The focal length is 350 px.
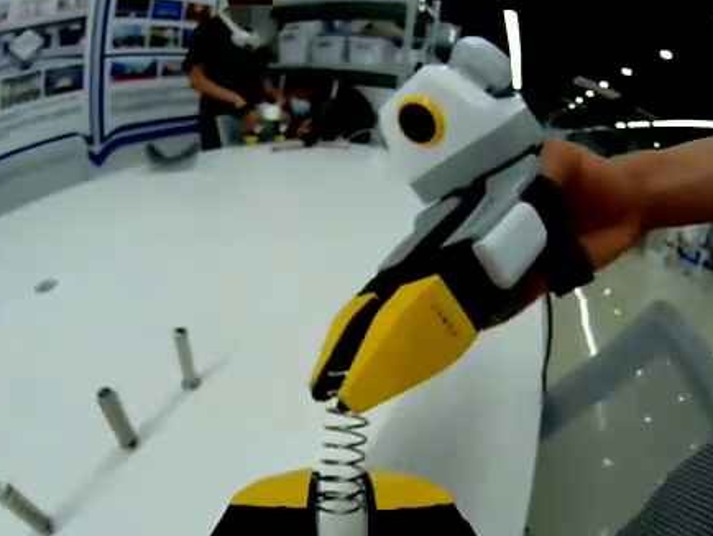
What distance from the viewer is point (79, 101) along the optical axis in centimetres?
139.2

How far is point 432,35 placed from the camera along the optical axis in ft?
7.726

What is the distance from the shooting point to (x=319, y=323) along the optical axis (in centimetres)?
36.0

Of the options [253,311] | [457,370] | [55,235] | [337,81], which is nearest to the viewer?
[457,370]

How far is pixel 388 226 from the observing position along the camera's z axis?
0.659 m

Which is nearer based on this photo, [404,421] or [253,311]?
[404,421]

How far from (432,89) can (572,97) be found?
655.4cm

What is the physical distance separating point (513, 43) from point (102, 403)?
241.61 inches

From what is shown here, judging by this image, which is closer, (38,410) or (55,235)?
(38,410)

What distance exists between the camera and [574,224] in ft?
0.559

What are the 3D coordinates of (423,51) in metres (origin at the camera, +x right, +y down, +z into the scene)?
(0.585, -1.839, 2.514)

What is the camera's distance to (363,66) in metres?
2.071

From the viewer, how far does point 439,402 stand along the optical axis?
282 mm

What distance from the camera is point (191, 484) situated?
17.8cm

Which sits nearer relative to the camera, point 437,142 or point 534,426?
point 437,142

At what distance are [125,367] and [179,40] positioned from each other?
8.374 ft

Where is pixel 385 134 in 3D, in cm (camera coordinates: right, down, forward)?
(1.7, -7.4, 18.3)

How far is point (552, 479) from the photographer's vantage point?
0.225 meters

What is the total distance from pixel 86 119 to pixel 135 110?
0.371 meters

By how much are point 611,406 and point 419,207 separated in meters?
0.634

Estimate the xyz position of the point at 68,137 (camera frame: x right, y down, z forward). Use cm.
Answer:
(-164.3, -83.6, 141.6)

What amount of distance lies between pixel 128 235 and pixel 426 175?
51.7cm

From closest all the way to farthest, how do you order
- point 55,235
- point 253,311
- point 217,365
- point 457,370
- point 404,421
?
point 404,421 < point 217,365 < point 457,370 < point 253,311 < point 55,235
